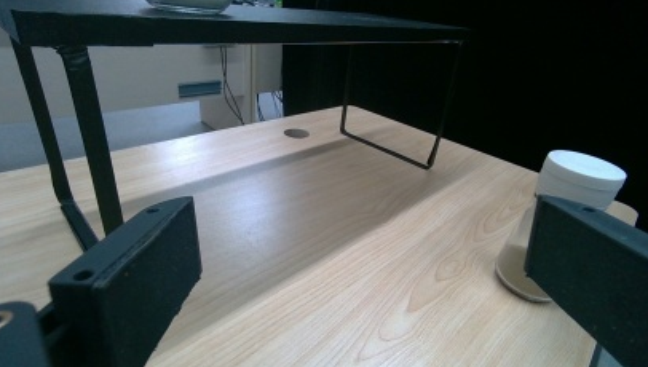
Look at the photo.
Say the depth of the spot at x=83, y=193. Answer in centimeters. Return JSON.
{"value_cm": 50.7}
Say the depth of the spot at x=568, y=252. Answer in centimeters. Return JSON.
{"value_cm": 9.3}
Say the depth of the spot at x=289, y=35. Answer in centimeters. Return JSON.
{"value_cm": 32.1}
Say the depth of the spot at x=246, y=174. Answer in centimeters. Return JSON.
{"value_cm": 62.2}
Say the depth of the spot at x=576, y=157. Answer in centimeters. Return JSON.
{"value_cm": 35.2}
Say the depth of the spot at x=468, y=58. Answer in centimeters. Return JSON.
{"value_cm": 110.6}
